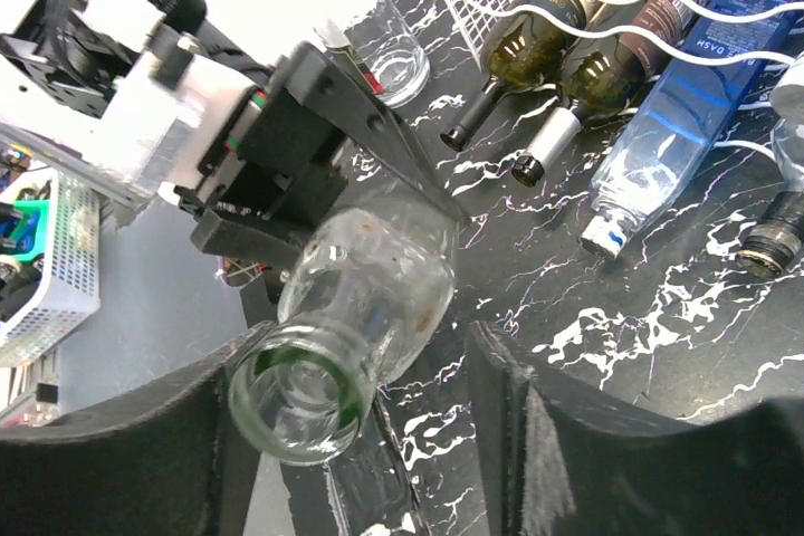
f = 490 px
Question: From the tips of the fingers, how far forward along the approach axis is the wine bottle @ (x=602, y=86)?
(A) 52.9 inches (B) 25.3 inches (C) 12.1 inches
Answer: C

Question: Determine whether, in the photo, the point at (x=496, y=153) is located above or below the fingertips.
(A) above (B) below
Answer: A

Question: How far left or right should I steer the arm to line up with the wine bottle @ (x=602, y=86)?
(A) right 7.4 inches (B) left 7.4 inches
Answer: A

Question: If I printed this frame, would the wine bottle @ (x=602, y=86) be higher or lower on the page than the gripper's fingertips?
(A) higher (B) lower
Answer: A

